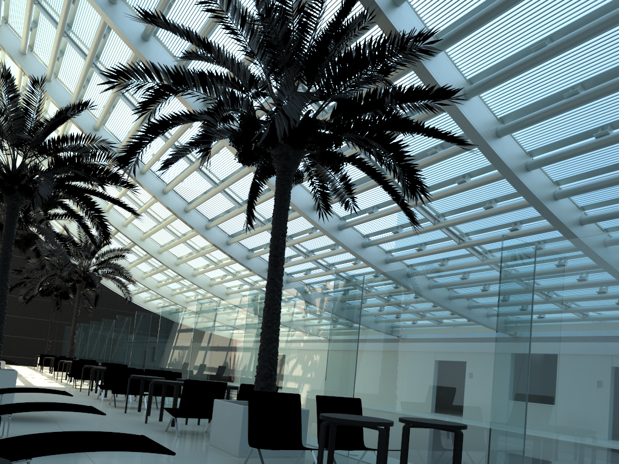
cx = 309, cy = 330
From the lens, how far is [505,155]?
9.54 m

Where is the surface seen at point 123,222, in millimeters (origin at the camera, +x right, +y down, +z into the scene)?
(-8345, -4823, 23659)

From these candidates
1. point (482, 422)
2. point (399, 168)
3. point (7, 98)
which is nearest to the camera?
point (482, 422)

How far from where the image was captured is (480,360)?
578 cm

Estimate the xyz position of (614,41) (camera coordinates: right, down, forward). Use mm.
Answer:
(12789, -12085, 22101)

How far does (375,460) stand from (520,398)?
2.47 m

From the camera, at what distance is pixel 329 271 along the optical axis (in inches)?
727

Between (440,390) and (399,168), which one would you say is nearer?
(440,390)

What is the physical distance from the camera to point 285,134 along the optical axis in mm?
7043

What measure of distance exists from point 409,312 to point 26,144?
8089 mm

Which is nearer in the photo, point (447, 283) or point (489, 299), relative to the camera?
point (489, 299)

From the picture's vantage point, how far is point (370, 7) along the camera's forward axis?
8122 mm

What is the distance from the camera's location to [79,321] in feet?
113

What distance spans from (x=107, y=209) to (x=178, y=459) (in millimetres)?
19589

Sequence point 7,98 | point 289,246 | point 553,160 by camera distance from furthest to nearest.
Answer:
point 289,246 > point 7,98 > point 553,160

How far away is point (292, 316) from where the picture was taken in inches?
371

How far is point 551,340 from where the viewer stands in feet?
16.7

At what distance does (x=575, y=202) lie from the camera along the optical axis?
10777 mm

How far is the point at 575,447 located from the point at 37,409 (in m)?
5.48

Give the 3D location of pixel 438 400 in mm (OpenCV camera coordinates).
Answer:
(1524, 837, 6223)

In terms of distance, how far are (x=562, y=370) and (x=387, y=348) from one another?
99.8 inches

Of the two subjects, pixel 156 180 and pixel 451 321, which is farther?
pixel 156 180

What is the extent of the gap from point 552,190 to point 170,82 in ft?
24.3
